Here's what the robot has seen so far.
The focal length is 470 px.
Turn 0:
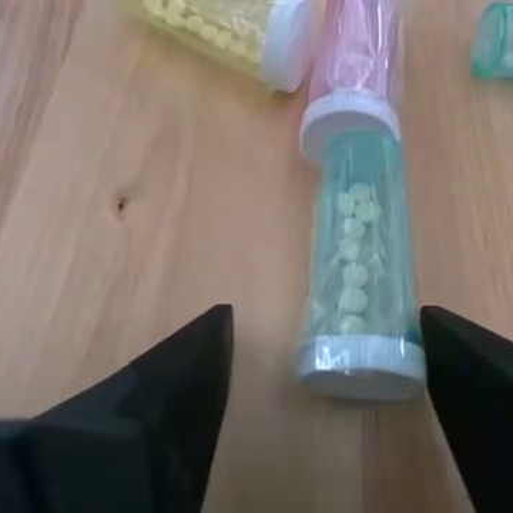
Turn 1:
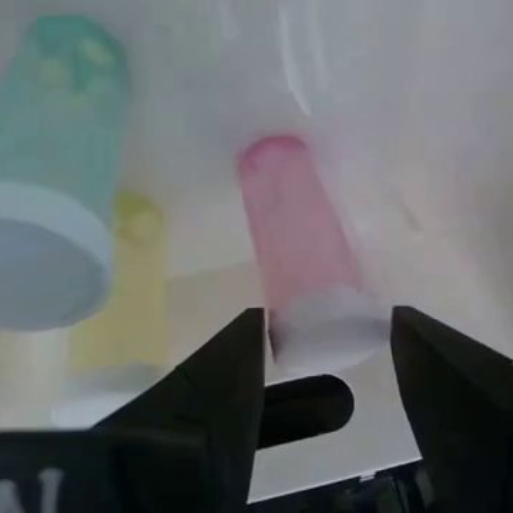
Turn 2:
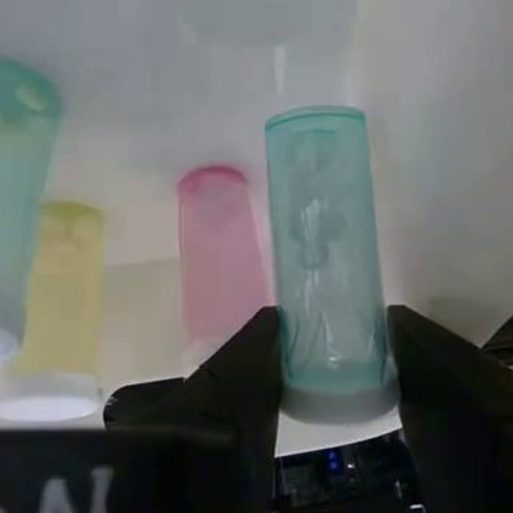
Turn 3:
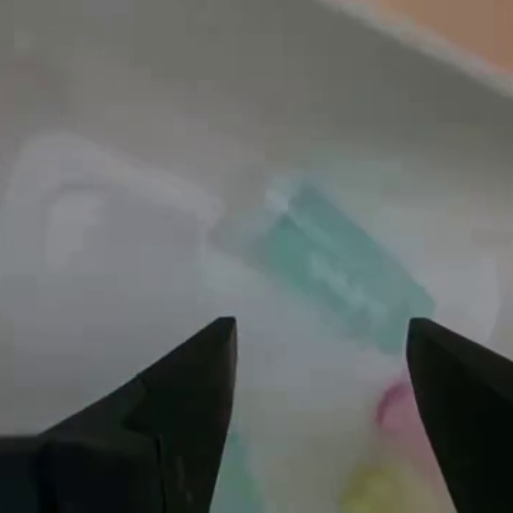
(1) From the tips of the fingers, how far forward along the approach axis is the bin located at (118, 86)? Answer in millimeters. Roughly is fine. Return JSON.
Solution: {"answer_mm": 42}
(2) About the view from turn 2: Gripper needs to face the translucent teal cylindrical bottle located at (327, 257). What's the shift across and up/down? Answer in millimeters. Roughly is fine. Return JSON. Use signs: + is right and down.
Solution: {"right_mm": -3, "down_mm": -22}
